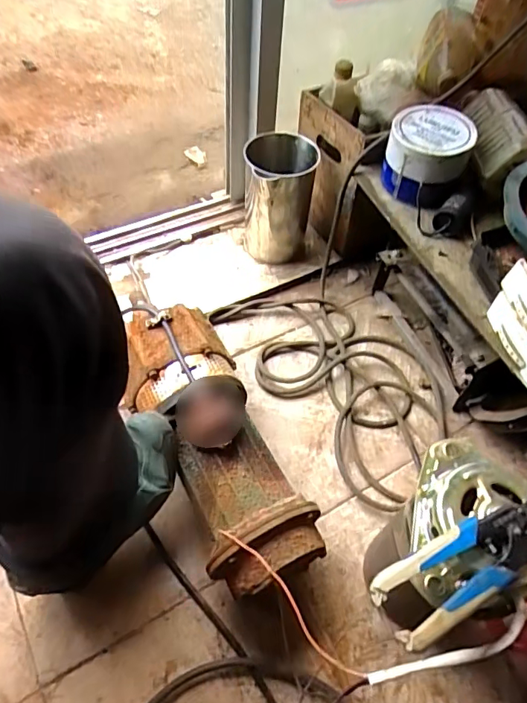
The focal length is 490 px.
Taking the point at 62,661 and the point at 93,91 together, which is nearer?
the point at 62,661

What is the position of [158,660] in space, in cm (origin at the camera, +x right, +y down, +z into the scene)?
(-12.6, 37.1, 58.4)

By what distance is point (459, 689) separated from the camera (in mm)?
591

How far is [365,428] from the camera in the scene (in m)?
0.782

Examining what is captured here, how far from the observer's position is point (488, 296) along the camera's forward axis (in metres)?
0.645

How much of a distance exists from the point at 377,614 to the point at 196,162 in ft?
3.167

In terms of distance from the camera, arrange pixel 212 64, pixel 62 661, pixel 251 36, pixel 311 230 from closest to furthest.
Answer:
pixel 62 661
pixel 251 36
pixel 311 230
pixel 212 64

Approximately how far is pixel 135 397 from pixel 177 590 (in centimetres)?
25.9

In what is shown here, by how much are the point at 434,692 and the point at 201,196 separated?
3.180 ft

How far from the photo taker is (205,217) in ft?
3.387

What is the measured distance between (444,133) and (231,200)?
18.72 inches

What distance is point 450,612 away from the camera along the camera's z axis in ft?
1.275

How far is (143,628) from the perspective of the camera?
0.604 meters

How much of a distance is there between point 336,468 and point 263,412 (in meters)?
0.144

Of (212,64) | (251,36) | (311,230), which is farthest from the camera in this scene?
(212,64)

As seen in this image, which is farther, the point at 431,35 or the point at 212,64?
the point at 212,64

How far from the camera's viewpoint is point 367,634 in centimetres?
61.8

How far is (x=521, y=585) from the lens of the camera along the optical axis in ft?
1.368

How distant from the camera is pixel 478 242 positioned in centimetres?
64.1

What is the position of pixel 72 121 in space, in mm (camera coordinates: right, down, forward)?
(-459, -552, 1169)

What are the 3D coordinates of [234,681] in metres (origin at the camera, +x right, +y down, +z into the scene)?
(-0.034, 0.392, 0.578)

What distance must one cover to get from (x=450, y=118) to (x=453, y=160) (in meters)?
0.075

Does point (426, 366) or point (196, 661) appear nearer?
point (196, 661)
